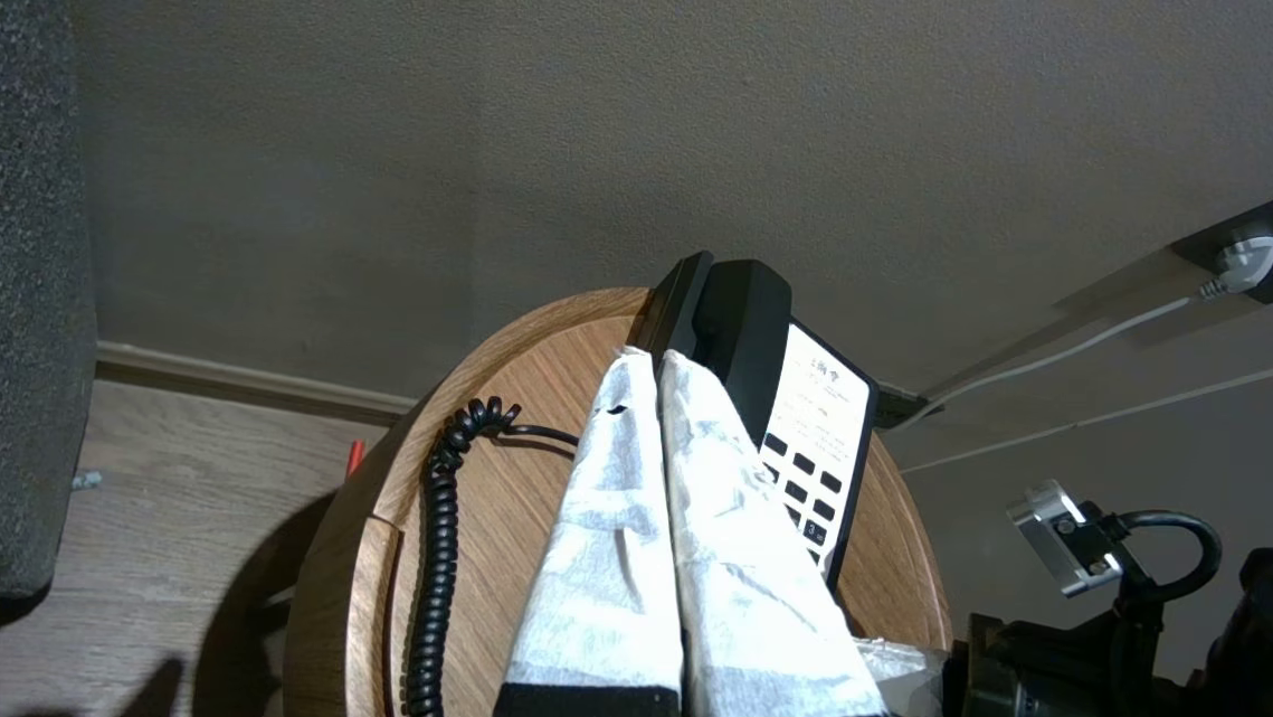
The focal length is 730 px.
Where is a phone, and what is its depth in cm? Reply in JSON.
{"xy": [716, 317], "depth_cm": 37.8}
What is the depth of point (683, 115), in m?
0.44
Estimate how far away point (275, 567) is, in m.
0.86
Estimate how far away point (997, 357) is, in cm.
76.9
